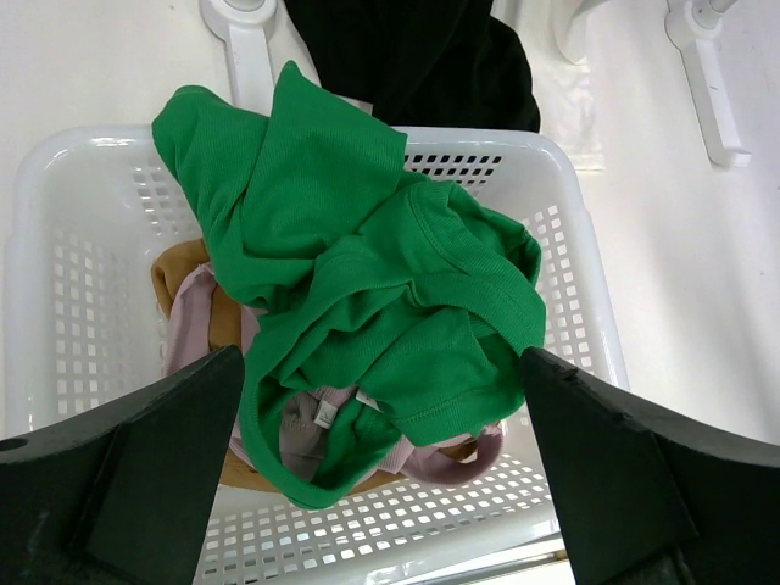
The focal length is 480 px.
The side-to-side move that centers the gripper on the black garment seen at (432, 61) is 29 mm to the right.
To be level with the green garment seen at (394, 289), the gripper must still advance 99 mm.
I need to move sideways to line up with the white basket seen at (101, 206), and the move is 178 mm to the left.
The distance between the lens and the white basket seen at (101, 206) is 290 mm.
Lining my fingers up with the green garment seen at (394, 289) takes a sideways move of 3 mm to the right.
